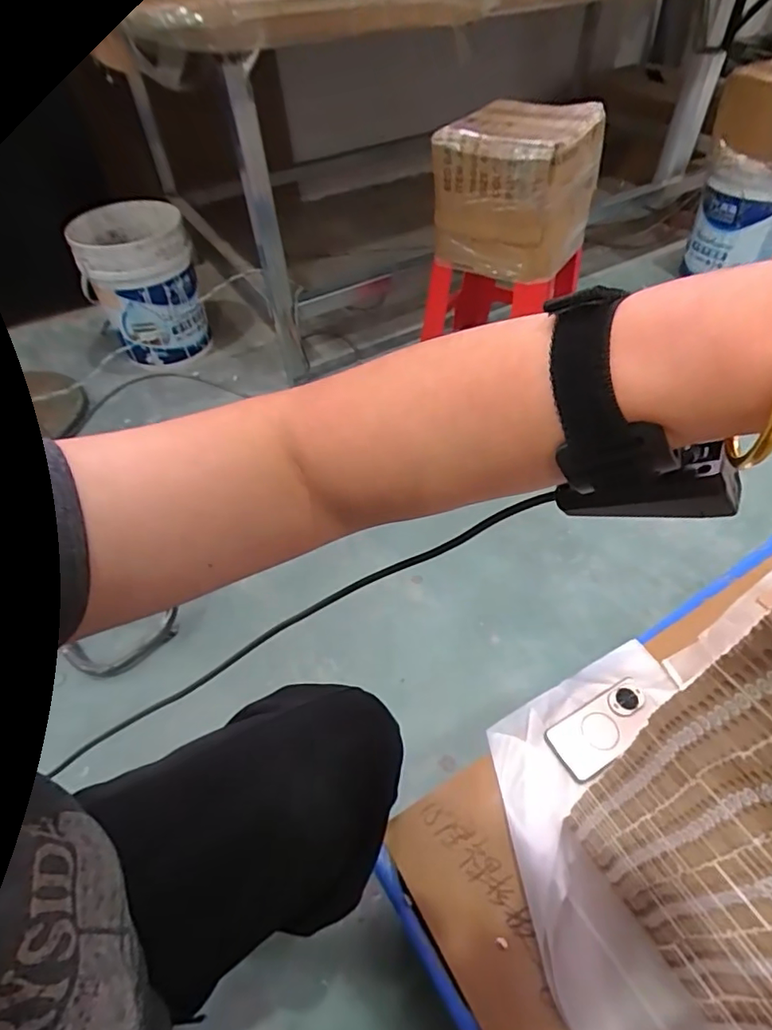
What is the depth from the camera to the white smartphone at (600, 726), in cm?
75.4
